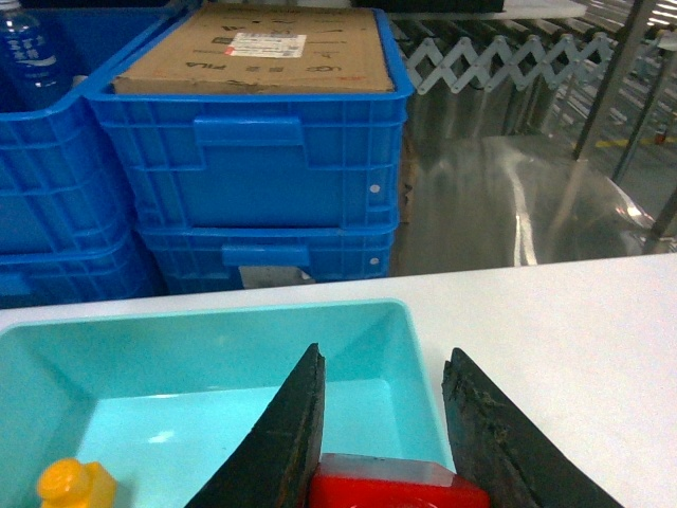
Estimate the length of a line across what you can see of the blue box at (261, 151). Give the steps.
Physical size ≈ 30.3 cm
Opposite edges: (132, 188), (405, 112)
Size in pixels = √((405 − 132)² + (188 − 112)²) = 283 px
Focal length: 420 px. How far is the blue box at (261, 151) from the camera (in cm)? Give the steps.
Distance = focal length × physical size / size in pixels = 420 × 30.3 / 283 = 45.0 cm
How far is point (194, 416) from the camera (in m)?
0.372
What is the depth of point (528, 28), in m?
1.283
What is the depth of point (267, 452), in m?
0.067
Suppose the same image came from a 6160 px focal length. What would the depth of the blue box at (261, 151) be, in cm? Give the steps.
Distance = focal length × physical size / size in pixels = 6160 × 30.3 / 283 = 659.5 cm
